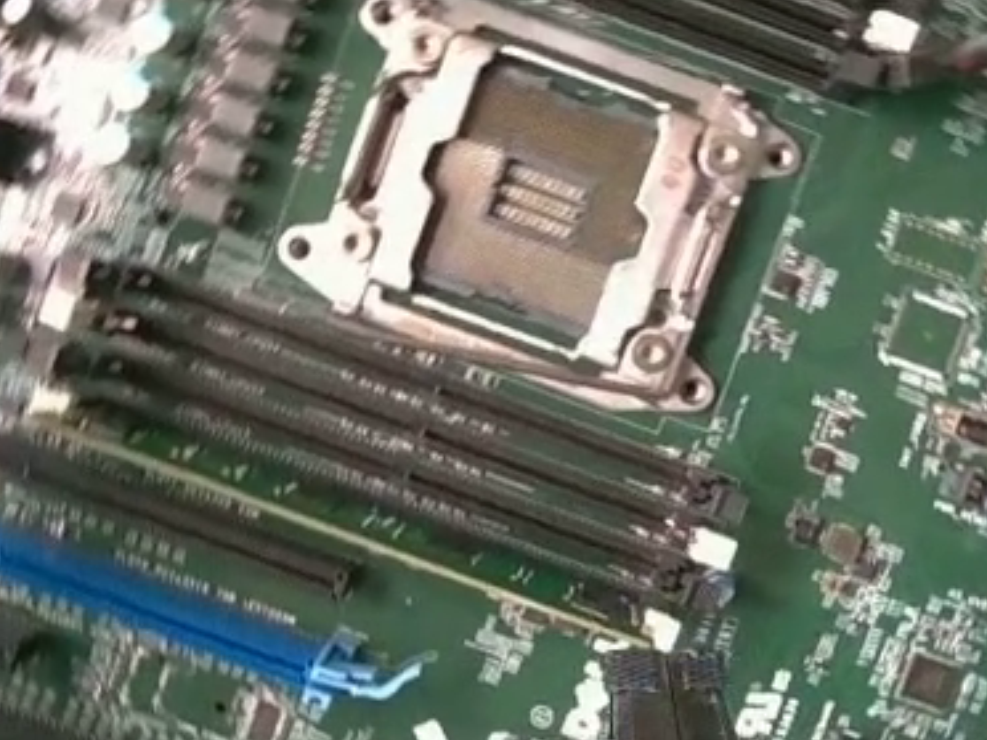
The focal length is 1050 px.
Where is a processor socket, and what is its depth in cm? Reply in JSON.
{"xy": [545, 184], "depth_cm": 23.4}
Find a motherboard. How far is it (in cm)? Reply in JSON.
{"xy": [428, 285], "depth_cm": 23.5}
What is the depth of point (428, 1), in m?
0.23
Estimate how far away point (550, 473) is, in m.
0.23
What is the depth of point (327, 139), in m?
0.24
